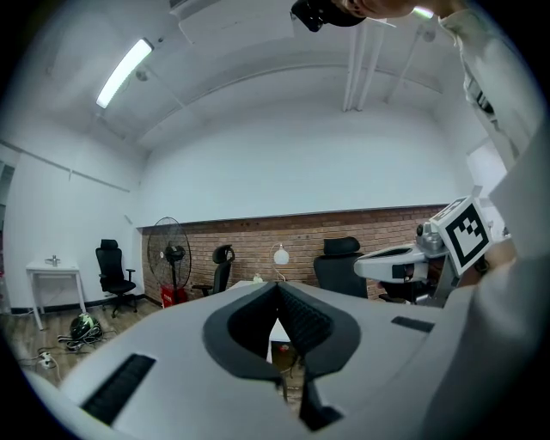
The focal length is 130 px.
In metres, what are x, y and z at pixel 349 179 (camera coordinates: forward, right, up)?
(1.181, 0.719, 0.405)

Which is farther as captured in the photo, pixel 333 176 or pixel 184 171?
pixel 184 171

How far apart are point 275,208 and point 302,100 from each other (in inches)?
62.61

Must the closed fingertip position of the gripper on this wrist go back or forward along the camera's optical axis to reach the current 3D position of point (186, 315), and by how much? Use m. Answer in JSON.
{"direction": "back", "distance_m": 0.056}

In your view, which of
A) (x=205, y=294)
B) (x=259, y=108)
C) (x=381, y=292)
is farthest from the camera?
(x=259, y=108)

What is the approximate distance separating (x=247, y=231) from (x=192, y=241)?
861 millimetres

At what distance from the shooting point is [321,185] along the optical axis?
122.3 centimetres

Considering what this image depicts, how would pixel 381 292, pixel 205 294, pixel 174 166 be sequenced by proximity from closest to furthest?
pixel 381 292 → pixel 205 294 → pixel 174 166

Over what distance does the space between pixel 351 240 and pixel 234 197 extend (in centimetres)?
128.3

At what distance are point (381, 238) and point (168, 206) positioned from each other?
2.829 metres

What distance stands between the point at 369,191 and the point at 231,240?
1.593 meters

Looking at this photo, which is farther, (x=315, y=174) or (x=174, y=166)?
(x=174, y=166)

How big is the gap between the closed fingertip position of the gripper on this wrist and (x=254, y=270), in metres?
1.378

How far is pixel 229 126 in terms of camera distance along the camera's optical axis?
61.66 inches

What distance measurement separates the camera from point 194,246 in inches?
61.00

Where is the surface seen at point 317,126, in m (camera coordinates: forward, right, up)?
(1.319, 0.470, 1.109)

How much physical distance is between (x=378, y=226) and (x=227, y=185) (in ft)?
5.756

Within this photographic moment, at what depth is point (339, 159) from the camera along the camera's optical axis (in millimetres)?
1226

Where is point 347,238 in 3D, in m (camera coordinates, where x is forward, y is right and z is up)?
(1.116, 0.648, -0.181)

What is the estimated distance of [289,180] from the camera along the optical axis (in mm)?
1291

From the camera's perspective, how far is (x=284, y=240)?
135.5 cm

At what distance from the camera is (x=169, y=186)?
5.388ft

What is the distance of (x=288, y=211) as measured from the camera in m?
1.248

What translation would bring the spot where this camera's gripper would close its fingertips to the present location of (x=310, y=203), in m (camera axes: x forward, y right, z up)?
(1.110, 0.305, 0.208)

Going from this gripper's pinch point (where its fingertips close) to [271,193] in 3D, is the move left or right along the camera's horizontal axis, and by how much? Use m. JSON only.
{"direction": "left", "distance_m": 0.081}

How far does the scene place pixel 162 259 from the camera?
1.079m
